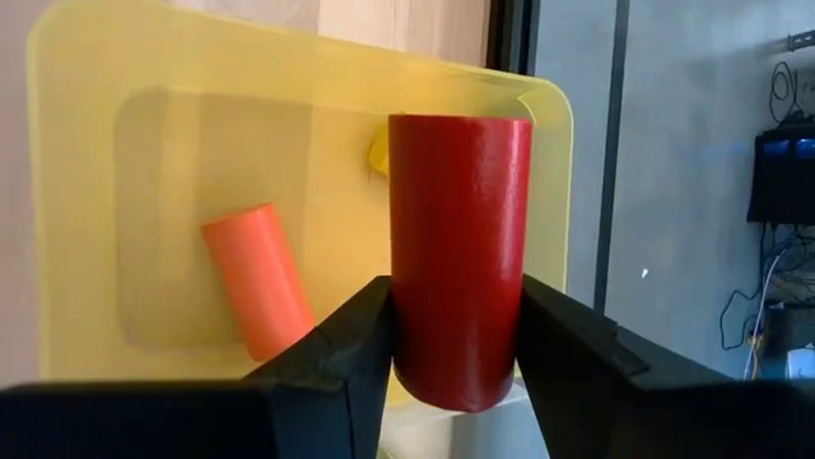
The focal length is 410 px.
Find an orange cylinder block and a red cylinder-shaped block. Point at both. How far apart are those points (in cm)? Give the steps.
Orange cylinder block: at (261, 287), depth ≈ 16.0 cm
Red cylinder-shaped block: at (460, 242), depth ≈ 8.0 cm
Offset in the image plane ≈ 7.0 cm
Depth offset = 16.0 - 8.0 = 8.0 cm
Total distance = √(offset in the image plane² + depth offset²) = √(7.0² + 8.0²) = 10.6 cm
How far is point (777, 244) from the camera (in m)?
2.314
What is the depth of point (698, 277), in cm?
197.1
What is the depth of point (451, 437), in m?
0.244
